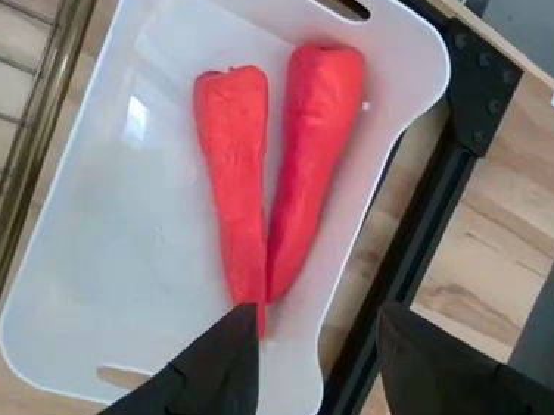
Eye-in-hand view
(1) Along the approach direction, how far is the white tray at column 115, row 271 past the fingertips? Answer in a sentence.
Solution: In the pointing direction, the distance still to close between the jaws and the white tray at column 115, row 271 is 5.5 in.
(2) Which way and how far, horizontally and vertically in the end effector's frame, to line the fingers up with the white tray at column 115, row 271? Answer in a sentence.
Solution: The sideways and vertical offset from the gripper's axis to the white tray at column 115, row 271 is 3.7 in left and 1.9 in down.
